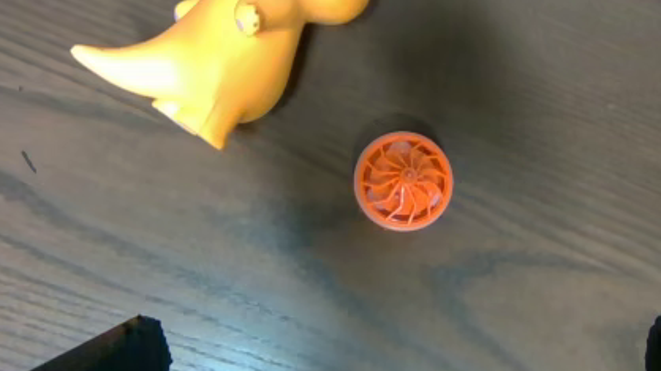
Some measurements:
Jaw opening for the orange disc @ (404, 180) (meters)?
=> 0.051
